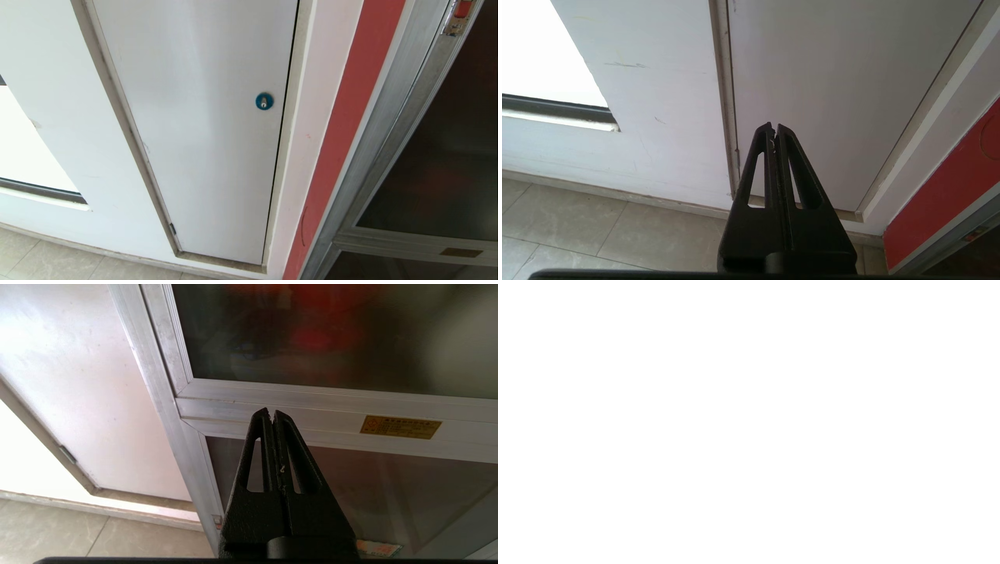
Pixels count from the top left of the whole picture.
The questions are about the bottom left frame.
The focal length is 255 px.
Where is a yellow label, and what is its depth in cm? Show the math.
Location: (401, 426)
Edge pixels: (363, 424), (436, 430)
Size in pixels = sqrt((436 - 363)^2 + (430 - 424)^2) = 73 px
True size ≈ 9.1 cm
Depth = focal length * true size / size in pixels = 255 * 9.1 / 73 = 31.8 cm
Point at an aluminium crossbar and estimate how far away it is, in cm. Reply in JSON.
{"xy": [331, 408], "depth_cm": 33.0}
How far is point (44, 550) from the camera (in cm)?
114.2
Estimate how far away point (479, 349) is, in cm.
27.0
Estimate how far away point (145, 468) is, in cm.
94.8
